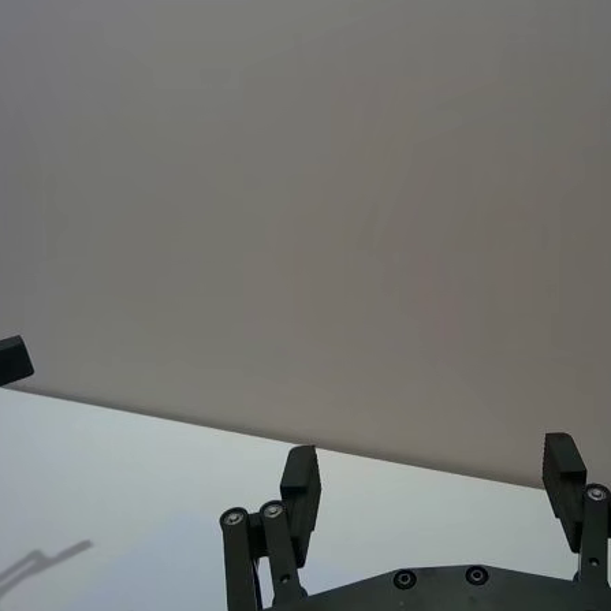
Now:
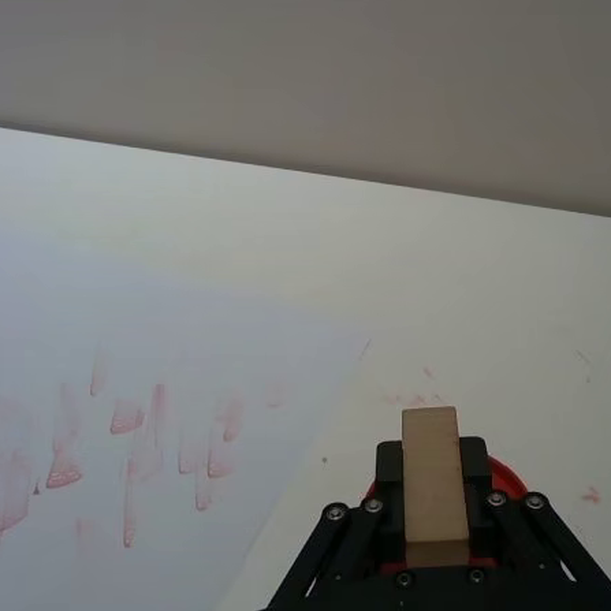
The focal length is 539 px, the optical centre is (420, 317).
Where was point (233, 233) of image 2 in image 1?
[396, 541]
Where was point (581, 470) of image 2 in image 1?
out of view
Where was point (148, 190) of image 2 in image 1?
[325, 497]
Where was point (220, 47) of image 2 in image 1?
[381, 379]
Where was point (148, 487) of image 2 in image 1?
out of view
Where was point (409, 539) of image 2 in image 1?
out of view
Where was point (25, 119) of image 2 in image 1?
[217, 419]
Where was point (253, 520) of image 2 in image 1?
out of view
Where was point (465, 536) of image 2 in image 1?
out of view
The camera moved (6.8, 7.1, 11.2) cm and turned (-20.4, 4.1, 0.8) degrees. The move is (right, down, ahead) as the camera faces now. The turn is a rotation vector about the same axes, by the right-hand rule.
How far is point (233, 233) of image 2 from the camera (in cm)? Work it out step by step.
Match in image 1: (396, 541)
Lens distortion: small
Without the rotation = (396, 541) rotated by (20.4, -4.1, -0.8) degrees = (362, 338)
Parallax in x = 362 - 233 = 129 px
Pixels from centre = 362 - 420 = -58 px
Depth = (focal length * move right - pixels from centre * move ahead) / parallax = (539 * 6.8 - (-58) * 11.2) / 129 = (3665.2 - (-649.6)) / 129 = 4314.8 / 129 = 33.4 cm
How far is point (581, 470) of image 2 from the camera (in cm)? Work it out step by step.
Match in image 1: out of view, so can't triangulate
Depth by eye ≈ 24.3 cm
